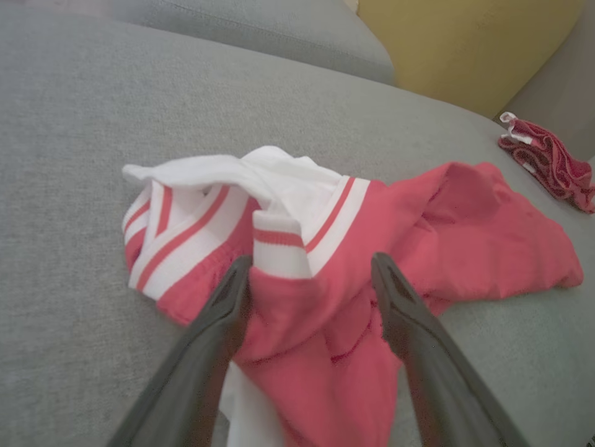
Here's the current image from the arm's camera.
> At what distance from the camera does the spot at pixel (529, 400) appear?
19 cm.
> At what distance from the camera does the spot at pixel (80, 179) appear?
16 cm.
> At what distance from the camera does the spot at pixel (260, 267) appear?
9 cm.
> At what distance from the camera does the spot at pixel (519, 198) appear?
27 cm.
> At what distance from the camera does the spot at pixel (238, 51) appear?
33 cm.
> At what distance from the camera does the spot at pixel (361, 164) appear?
26 cm.
